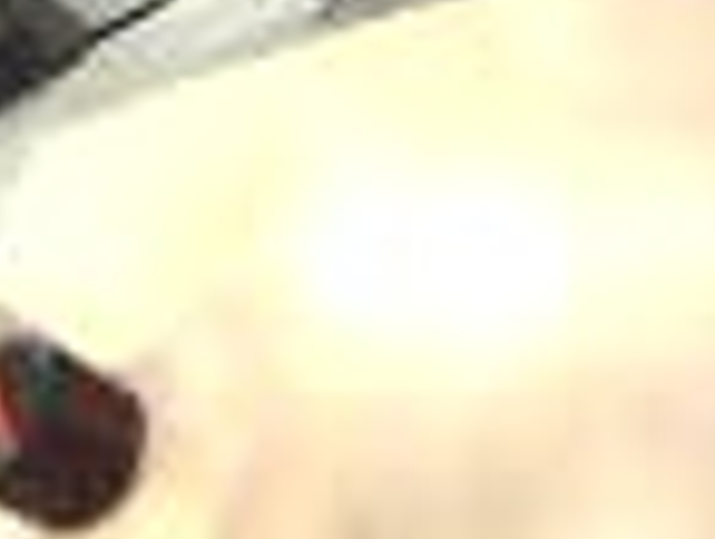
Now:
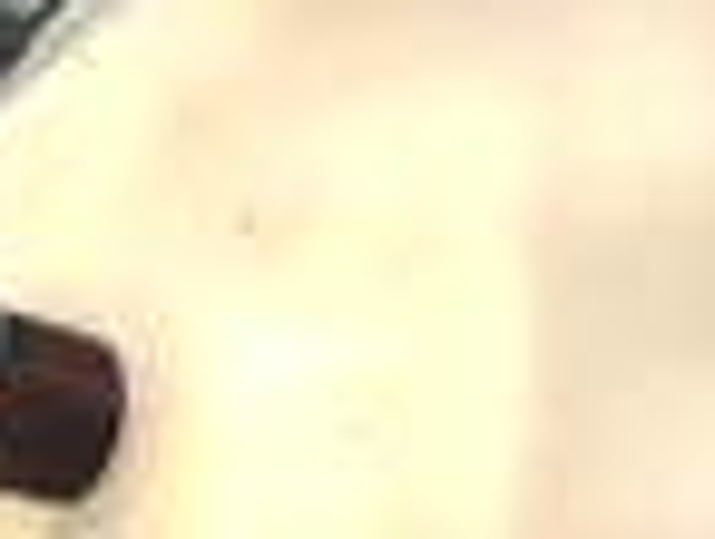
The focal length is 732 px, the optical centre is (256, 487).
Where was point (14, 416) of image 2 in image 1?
[38, 447]
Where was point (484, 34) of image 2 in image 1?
[541, 193]
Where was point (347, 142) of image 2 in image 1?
[394, 259]
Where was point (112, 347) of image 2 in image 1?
[142, 402]
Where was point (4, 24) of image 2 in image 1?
[68, 31]
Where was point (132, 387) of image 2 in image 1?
[151, 442]
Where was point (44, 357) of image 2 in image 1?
[77, 397]
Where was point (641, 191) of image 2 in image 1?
[650, 374]
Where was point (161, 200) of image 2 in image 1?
[205, 265]
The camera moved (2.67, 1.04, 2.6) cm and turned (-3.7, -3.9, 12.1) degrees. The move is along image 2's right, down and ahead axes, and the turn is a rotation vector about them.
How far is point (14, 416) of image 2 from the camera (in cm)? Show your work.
Same point in image 1: (38, 447)
Lens distortion: too large to triangulate
Estimated depth ≈ 40.8 cm
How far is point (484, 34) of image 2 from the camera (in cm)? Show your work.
Same point in image 1: (541, 193)
Lens distortion: too large to triangulate
Estimated depth ≈ 32.0 cm
